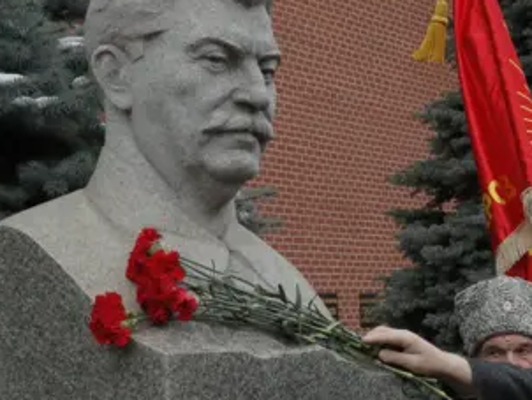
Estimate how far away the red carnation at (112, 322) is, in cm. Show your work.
Endpoints: (110, 291), (110, 345)
Real size ≈ 9.8 cm
Size in pixels = 345 - 291 = 54 px
Focal length ≈ 1250 px
Depth = focal length · real size / size in pixels = 1250 · 9.8 / 54 = 226.9 cm
